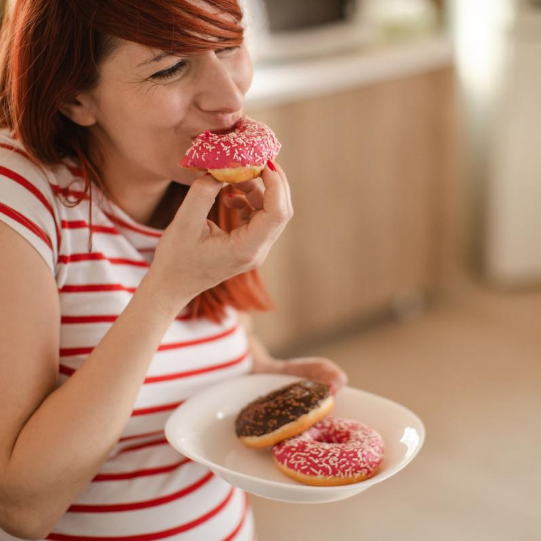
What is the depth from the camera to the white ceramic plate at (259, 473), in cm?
106.5
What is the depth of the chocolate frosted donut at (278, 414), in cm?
107.4
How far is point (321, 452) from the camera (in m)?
1.020
